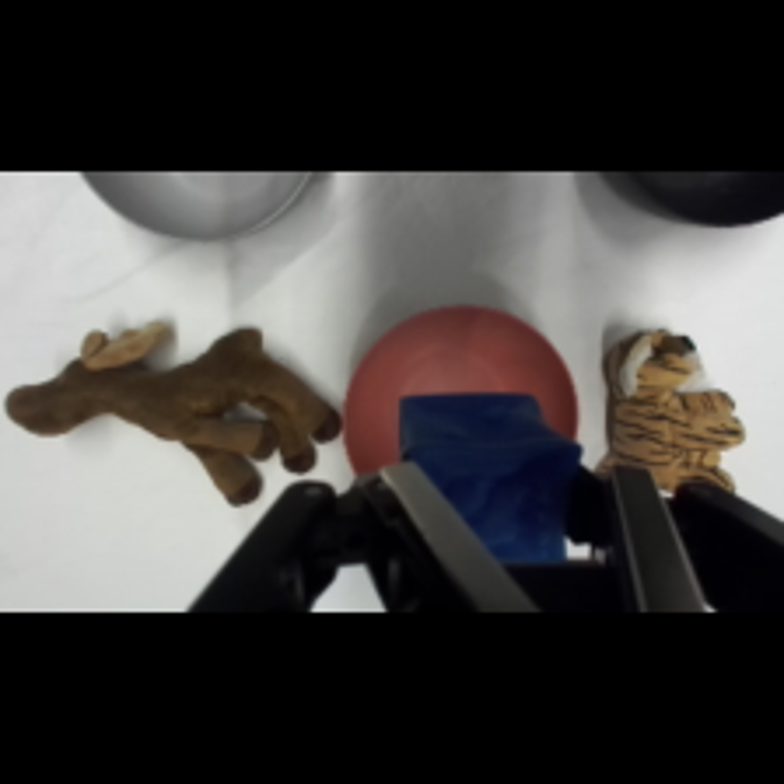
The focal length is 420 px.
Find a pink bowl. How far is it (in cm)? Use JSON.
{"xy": [453, 372], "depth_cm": 36.2}
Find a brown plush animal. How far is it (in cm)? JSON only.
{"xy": [183, 397], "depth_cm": 31.2}
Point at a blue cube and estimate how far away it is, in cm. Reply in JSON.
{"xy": [488, 470], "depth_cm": 12.2}
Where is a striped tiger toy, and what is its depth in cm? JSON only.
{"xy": [666, 414], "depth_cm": 32.3}
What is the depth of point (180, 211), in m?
0.326
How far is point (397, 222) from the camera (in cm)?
34.3
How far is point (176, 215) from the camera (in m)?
0.321
